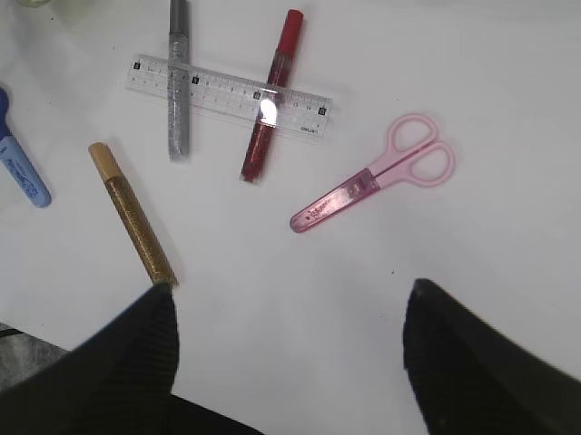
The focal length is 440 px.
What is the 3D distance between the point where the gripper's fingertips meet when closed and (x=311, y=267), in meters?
0.202

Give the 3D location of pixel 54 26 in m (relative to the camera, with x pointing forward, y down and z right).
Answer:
(0.383, -0.149, -0.202)

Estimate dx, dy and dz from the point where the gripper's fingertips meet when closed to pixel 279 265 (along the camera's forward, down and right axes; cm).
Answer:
(20.5, 2.3, -0.9)

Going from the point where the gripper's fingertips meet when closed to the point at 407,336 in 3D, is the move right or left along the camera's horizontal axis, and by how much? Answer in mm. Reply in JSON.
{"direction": "right", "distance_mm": 31}

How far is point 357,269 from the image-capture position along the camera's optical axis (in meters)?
0.315

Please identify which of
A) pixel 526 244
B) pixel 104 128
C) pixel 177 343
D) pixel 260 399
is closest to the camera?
pixel 177 343

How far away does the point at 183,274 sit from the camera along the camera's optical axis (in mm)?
342

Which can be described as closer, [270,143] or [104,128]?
[270,143]

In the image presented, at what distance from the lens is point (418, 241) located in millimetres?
307

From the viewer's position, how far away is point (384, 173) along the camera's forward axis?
314 mm

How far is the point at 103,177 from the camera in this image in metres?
0.349

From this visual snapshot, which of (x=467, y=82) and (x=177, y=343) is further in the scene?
(x=467, y=82)

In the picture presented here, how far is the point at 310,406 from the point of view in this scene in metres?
0.315

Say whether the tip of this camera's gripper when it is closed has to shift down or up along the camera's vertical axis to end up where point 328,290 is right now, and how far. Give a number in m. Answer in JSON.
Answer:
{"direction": "down", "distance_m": 0.039}

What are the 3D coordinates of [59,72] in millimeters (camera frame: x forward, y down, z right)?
(378, -108, -196)

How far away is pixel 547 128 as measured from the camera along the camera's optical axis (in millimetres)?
296

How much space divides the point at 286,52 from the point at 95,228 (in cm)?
20.5

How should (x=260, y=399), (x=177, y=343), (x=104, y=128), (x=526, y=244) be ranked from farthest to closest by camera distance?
1. (x=104, y=128)
2. (x=260, y=399)
3. (x=526, y=244)
4. (x=177, y=343)

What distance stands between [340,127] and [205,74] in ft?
0.357

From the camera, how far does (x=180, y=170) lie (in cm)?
34.9

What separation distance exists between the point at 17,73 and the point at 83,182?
0.117 metres

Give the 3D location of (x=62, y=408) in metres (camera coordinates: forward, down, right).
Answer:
(0.066, 0.031, -0.034)

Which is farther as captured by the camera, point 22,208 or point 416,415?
point 22,208

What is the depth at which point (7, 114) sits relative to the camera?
0.387 m

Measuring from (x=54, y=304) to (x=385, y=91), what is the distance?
31.0 cm

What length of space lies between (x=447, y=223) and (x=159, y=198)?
0.216 metres

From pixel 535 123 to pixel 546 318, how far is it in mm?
127
